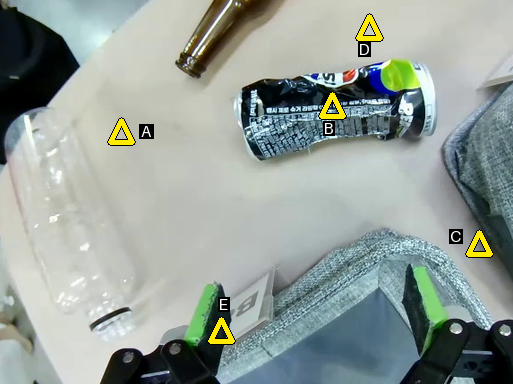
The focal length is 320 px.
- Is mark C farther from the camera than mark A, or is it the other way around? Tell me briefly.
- Mark A, I'd say.
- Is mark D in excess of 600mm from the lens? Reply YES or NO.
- NO
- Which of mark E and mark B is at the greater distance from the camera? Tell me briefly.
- Mark B is farther.
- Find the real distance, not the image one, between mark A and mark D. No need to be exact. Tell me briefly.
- 255mm or so.
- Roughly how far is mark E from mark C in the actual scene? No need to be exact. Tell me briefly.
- 201mm
